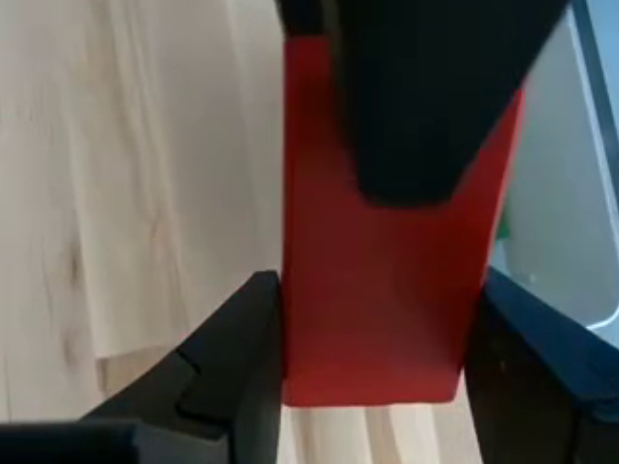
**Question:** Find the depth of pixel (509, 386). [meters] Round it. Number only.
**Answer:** 0.08

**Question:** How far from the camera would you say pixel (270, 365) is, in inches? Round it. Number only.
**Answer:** 4

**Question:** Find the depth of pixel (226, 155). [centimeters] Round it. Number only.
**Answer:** 33

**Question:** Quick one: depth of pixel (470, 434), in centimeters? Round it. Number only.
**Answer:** 38

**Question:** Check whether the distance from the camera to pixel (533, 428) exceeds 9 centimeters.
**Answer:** no

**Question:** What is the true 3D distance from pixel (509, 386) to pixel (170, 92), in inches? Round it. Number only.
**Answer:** 11

